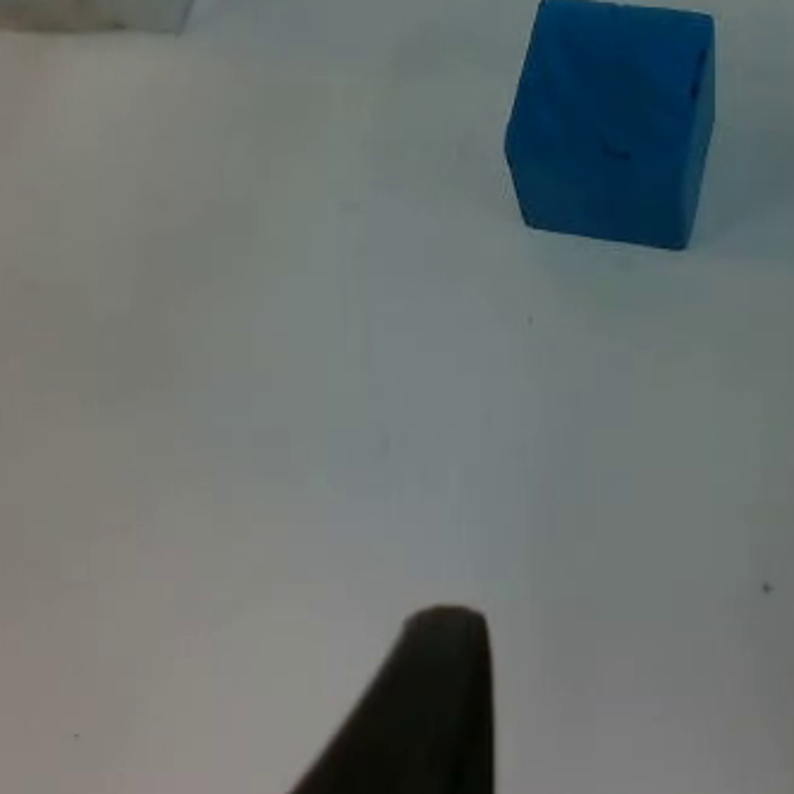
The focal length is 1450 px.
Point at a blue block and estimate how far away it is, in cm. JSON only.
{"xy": [608, 137], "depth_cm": 38.3}
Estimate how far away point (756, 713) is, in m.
0.373
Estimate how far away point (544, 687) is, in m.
0.381
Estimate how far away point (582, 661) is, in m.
0.382
